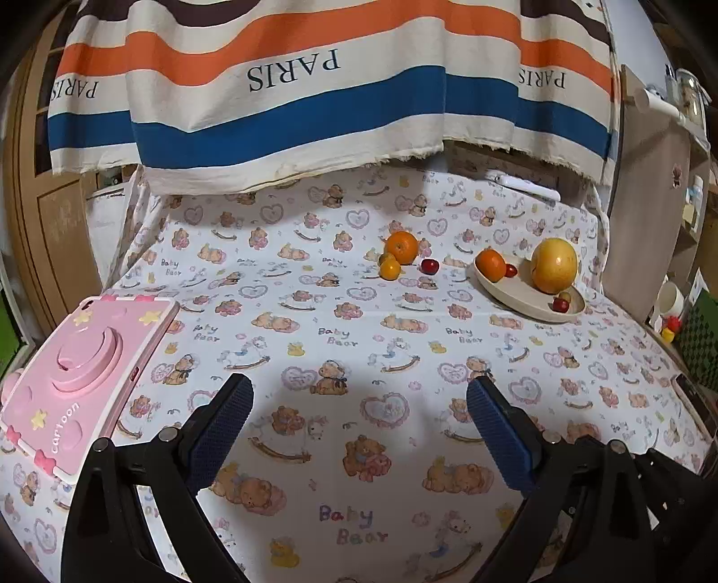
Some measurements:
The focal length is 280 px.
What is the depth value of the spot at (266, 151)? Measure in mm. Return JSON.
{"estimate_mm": 296}
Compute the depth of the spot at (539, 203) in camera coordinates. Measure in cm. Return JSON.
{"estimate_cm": 41.7}
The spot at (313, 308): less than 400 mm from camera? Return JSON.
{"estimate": true}
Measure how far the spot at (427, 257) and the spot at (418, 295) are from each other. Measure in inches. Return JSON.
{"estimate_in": 5.1}
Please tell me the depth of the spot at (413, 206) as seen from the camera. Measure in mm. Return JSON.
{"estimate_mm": 407}
